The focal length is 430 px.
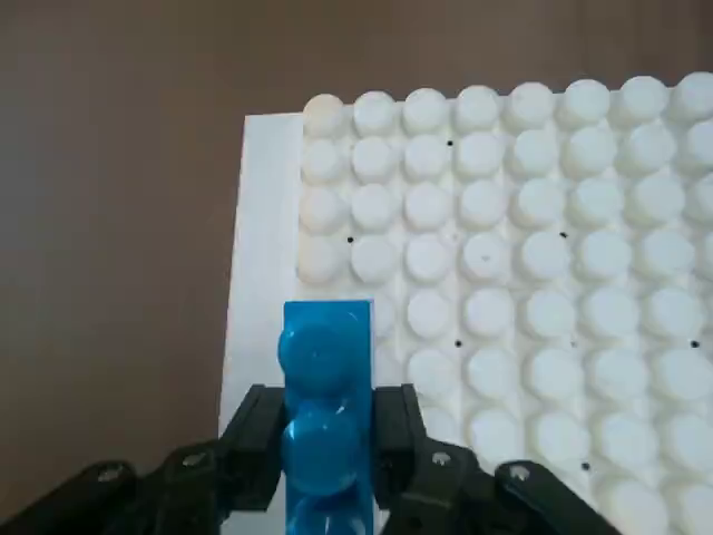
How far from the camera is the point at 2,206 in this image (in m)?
0.32

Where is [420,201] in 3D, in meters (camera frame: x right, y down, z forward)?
(0.035, -0.041, 0.249)

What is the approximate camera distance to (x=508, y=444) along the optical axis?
8.49 inches

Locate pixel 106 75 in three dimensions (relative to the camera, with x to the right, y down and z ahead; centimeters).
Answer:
(-19.9, -15.4, 33.5)

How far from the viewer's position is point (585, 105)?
0.25 metres

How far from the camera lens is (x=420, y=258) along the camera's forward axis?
0.24m

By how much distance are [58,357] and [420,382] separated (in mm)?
240

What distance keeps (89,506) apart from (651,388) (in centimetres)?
24.5

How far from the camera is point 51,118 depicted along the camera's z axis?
331 millimetres

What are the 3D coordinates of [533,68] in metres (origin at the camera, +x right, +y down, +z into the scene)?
(0.121, -0.143, 0.300)

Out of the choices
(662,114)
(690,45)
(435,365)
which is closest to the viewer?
(435,365)

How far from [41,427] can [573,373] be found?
12.71 inches

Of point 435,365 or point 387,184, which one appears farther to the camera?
point 387,184

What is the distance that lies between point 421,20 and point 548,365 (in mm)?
259

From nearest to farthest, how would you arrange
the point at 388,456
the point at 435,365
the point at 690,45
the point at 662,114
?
the point at 388,456
the point at 435,365
the point at 662,114
the point at 690,45

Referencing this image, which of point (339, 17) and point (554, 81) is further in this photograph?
point (339, 17)

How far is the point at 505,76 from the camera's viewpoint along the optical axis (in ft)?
0.99

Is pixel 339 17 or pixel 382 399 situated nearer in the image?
pixel 382 399

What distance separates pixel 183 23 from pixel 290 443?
35.2 cm

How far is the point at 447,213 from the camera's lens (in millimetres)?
249

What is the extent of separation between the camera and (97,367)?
279 mm

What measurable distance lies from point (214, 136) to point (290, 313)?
0.23 metres

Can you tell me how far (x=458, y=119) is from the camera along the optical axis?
26.2 cm
